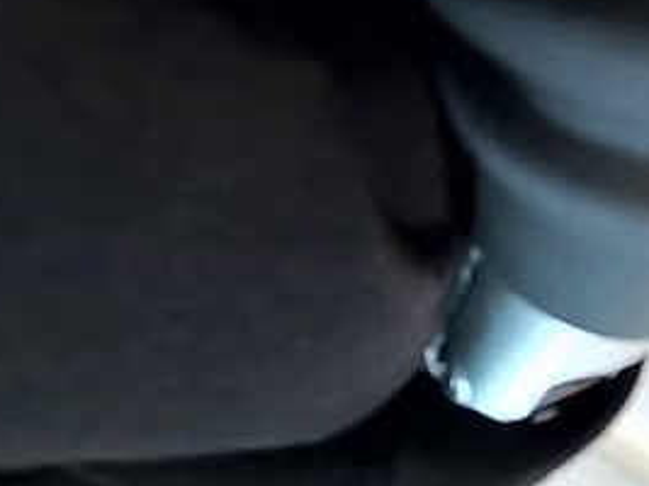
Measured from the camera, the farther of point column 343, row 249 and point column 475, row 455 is point column 475, row 455.
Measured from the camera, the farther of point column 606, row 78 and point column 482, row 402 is point column 482, row 402.
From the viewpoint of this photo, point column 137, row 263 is 3.0 in away.
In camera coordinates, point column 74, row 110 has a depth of 2.9 in.
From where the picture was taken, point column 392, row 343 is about 3.5 in away.
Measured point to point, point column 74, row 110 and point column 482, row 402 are 2.7 in apart.
